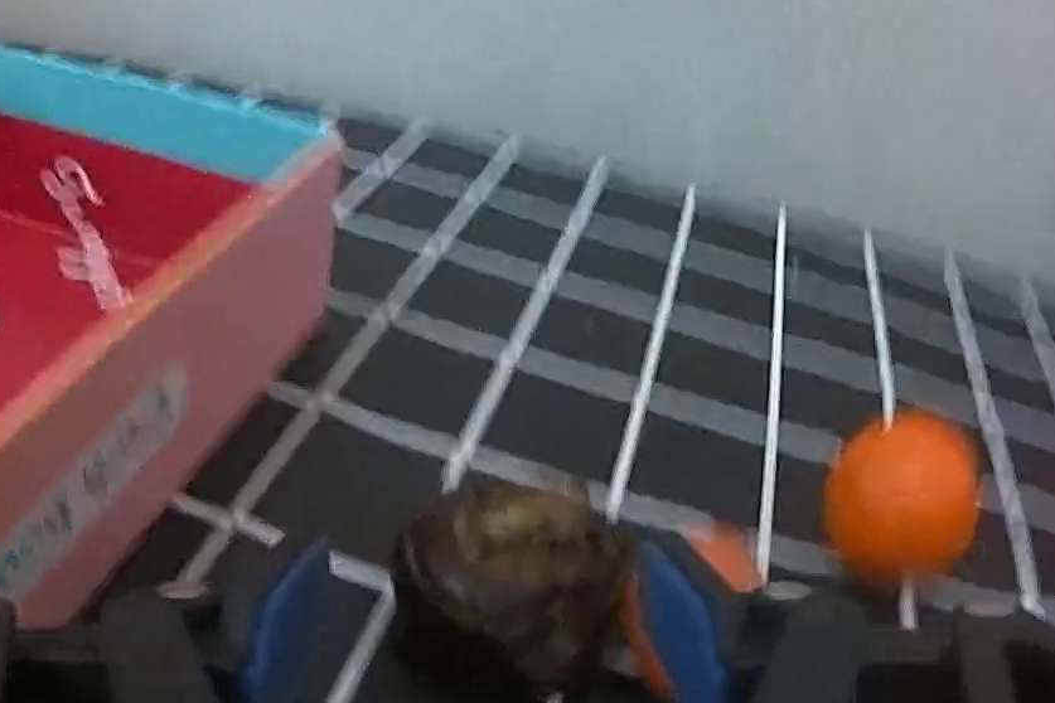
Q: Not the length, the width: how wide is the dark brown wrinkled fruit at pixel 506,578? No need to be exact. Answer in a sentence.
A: The dark brown wrinkled fruit at pixel 506,578 is roughly 43 mm across.
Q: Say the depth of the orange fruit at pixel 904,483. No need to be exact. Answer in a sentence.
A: Looking through the camera, the orange fruit at pixel 904,483 is about 201 mm away.
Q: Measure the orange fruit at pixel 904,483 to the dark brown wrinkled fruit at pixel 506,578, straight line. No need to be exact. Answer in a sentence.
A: Taking depth into account, the orange fruit at pixel 904,483 and the dark brown wrinkled fruit at pixel 506,578 are 99 mm apart.
